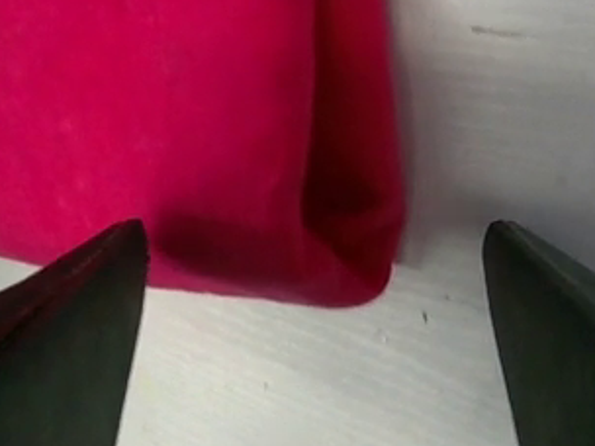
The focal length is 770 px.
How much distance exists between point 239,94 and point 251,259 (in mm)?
33

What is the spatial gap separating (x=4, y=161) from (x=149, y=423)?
0.344 feet

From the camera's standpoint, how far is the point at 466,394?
17.4 cm

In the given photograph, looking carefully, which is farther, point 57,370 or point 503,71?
point 503,71

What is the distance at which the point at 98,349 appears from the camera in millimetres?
123

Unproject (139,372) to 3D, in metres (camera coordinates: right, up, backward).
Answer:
(-0.049, -0.046, -0.249)

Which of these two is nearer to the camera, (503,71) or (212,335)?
(503,71)

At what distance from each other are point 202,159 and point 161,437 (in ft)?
0.437

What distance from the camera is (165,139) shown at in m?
0.160

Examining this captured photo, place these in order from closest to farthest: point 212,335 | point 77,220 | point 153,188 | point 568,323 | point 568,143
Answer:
point 568,323 < point 568,143 < point 153,188 < point 77,220 < point 212,335

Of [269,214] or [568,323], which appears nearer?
[568,323]

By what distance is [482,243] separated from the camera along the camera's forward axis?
15.5 centimetres

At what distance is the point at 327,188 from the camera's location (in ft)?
0.505

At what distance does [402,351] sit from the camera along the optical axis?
0.180 metres

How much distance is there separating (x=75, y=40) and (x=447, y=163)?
85 millimetres

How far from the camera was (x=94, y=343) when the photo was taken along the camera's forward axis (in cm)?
12.0

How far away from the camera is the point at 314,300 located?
0.157 metres

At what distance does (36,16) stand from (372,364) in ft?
0.369

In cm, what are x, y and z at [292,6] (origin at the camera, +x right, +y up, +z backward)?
(-0.1, 3.8, -13.1)

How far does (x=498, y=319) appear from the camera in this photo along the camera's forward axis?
14.7cm

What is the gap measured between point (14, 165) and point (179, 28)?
2.78 inches

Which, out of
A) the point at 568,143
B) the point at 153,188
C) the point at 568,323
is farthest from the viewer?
the point at 153,188

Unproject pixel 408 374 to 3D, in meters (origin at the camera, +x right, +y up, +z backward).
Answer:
(0.026, -0.035, -0.182)
